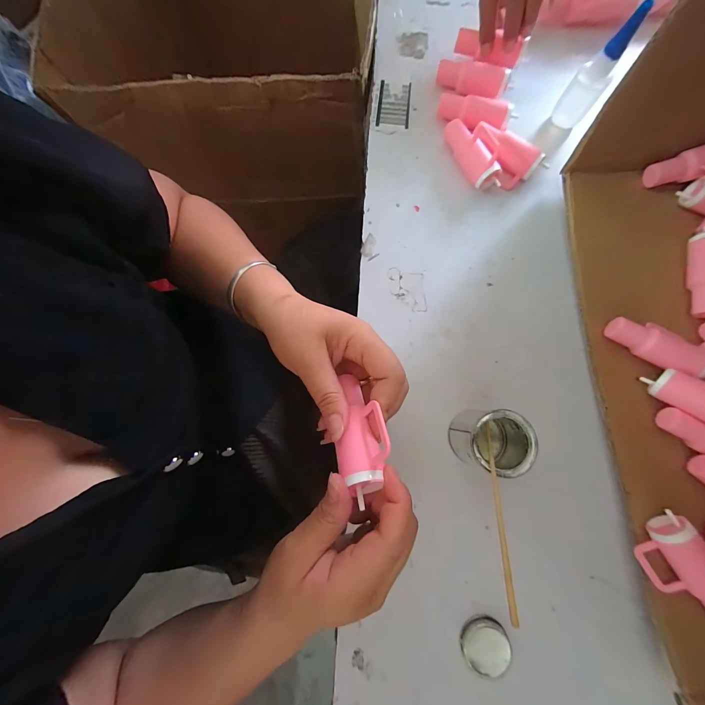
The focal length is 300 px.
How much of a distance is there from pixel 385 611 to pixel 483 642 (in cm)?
8.3

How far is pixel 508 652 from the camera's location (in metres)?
0.247

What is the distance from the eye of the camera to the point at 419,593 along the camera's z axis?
10.62 inches

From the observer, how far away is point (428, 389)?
0.302 m

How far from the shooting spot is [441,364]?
0.308 metres

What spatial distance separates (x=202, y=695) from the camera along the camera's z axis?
209 millimetres

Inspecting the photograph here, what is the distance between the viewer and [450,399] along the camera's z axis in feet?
0.987

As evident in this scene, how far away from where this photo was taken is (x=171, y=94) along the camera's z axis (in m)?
0.375

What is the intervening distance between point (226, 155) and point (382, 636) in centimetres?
63.4

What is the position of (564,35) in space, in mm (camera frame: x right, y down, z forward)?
(274, -410, 385)

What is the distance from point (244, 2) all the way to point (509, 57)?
2.275ft

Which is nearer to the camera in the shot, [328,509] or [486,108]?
[328,509]

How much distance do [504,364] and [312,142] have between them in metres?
0.418

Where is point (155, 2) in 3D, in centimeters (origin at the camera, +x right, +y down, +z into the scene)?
(-41.7, -73.9, 62.9)

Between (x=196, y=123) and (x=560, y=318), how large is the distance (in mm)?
529

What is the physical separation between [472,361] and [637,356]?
15.0 centimetres

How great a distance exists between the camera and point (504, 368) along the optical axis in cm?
30.9

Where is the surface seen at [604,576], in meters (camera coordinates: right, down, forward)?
(0.228, 0.202, 0.269)

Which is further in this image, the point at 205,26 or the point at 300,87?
the point at 205,26

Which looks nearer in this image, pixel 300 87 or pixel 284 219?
pixel 300 87

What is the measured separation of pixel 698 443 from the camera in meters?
0.260

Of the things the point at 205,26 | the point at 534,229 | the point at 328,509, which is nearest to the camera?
the point at 328,509

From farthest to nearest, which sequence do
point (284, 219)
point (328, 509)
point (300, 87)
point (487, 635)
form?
1. point (284, 219)
2. point (300, 87)
3. point (487, 635)
4. point (328, 509)
